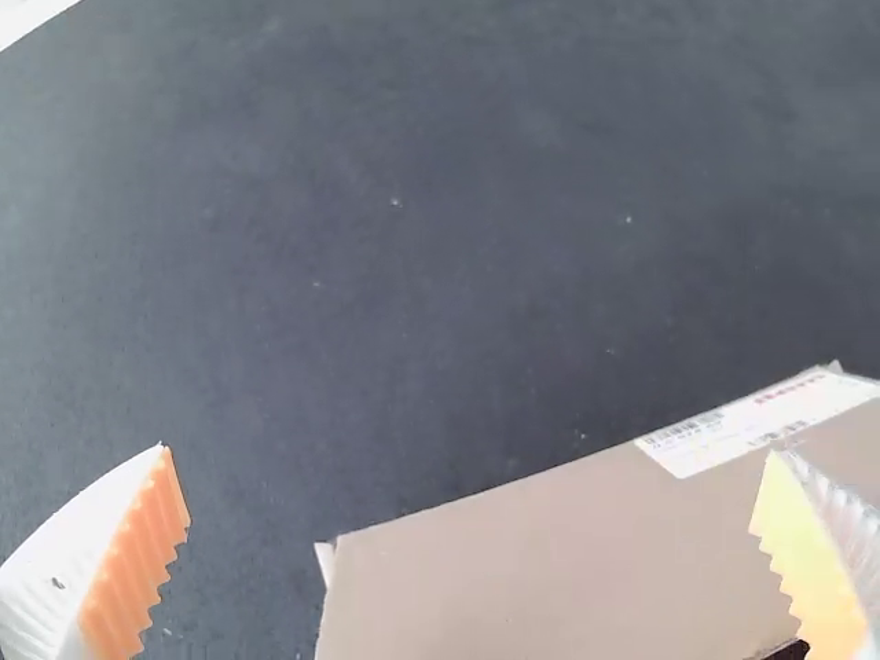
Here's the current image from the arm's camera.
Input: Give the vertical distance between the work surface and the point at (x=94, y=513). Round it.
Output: 8 inches
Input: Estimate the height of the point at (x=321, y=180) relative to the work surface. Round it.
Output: 0 inches
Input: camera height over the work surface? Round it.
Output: 12 inches
